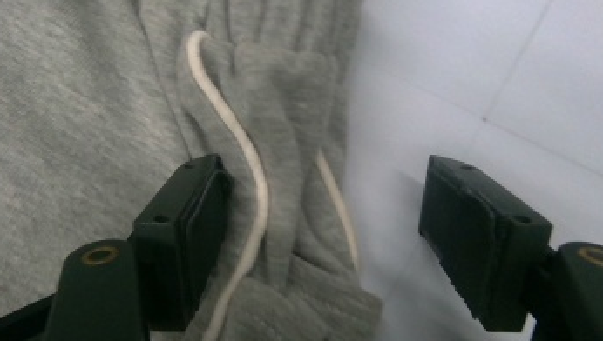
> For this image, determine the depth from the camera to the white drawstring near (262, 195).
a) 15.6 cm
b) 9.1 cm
b) 9.1 cm
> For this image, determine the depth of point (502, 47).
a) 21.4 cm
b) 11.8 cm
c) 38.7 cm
b) 11.8 cm
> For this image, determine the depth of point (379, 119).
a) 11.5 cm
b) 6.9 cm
a) 11.5 cm
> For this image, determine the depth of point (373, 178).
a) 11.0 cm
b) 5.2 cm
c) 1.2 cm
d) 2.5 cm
a) 11.0 cm
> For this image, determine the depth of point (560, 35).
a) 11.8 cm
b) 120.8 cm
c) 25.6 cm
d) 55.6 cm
a) 11.8 cm
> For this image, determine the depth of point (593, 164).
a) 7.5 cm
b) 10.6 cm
b) 10.6 cm
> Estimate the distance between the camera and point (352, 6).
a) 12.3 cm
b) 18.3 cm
a) 12.3 cm
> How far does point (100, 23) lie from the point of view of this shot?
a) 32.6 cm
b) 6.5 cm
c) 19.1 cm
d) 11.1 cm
d) 11.1 cm
